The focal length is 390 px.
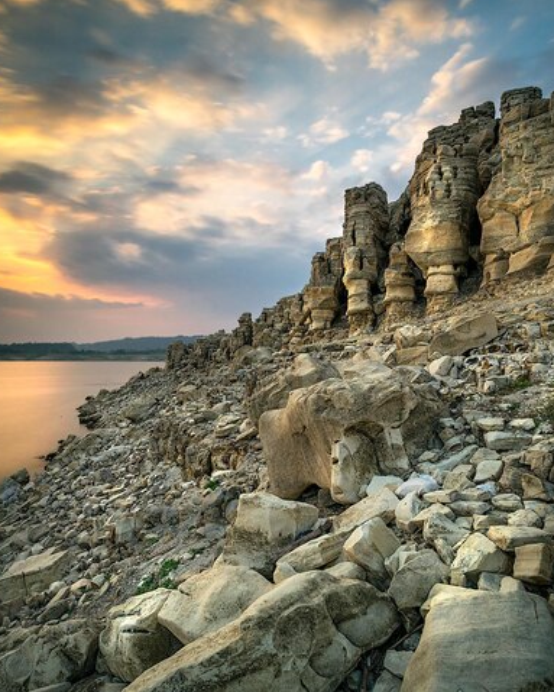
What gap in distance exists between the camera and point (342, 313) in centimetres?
3180

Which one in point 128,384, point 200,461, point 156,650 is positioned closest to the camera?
point 156,650

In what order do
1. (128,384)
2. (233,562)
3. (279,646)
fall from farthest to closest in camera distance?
(128,384) → (233,562) → (279,646)

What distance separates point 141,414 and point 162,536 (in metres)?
18.2

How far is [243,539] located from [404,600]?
282cm

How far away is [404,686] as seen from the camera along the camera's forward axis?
2.78m

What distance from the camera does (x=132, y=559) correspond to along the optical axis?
24.7ft

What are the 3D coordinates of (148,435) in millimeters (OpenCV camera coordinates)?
(-6631, 4624, 19109)

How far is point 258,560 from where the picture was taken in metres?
5.10

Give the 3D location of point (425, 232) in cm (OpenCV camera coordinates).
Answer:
(844, -634, 2377)

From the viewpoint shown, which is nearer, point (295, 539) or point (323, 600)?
point (323, 600)

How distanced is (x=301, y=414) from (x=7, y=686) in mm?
5742

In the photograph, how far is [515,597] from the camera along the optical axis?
309 cm

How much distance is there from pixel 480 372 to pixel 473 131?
74.2ft

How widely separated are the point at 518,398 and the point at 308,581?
5663mm

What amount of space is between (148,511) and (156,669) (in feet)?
21.8

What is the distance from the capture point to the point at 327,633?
3.22 m

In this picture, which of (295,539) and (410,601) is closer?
(410,601)

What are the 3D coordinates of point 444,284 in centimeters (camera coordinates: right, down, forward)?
(945, -333, 2334)

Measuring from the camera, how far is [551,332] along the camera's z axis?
11.1 metres

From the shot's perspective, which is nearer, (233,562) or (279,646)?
(279,646)

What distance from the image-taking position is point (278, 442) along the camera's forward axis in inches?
302

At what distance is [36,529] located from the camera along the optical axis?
1100 centimetres
